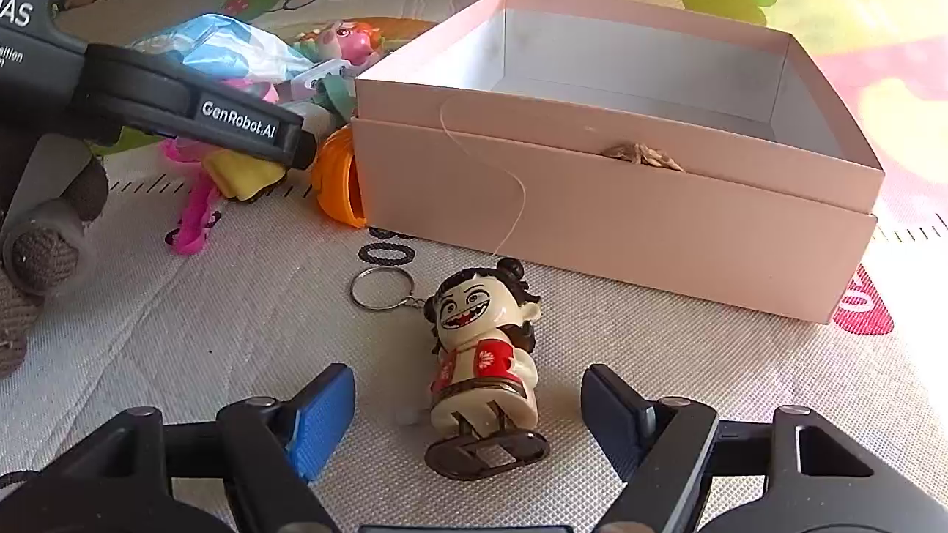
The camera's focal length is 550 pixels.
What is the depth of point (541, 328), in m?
0.187
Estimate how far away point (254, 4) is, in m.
0.751
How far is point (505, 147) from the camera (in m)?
0.187
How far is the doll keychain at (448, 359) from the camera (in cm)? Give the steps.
Physical size ~ 5.3 cm
Edges: (443, 281), (456, 479)
Apparent size = sqrt((456 - 443)**2 + (479 - 281)**2) = 198 px
Depth = focal length * physical size / apparent size = 550 * 5.3 / 198 = 14.7 cm
